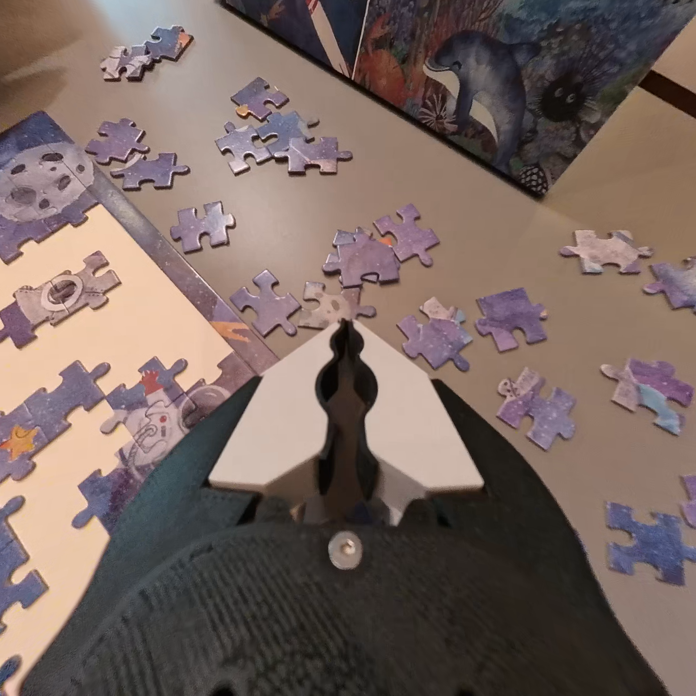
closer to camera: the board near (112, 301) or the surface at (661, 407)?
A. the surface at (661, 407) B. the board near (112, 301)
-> A.
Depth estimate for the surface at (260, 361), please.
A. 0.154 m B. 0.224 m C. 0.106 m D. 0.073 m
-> A.
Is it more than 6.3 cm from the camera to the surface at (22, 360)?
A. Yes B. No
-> A.
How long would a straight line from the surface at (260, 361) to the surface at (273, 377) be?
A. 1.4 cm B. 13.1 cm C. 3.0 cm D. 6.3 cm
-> D.
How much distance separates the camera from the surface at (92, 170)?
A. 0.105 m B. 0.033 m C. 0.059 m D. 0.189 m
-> D.
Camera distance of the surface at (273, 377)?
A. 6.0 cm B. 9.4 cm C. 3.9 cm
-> B.
